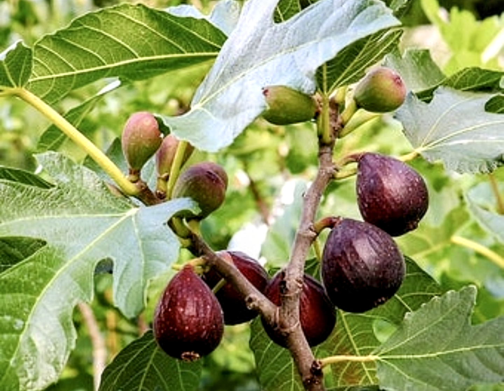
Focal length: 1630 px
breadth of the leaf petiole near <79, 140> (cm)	0.6
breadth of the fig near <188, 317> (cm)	3.7
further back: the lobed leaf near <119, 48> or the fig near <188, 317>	lobed leaf
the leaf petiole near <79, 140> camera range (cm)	92.7
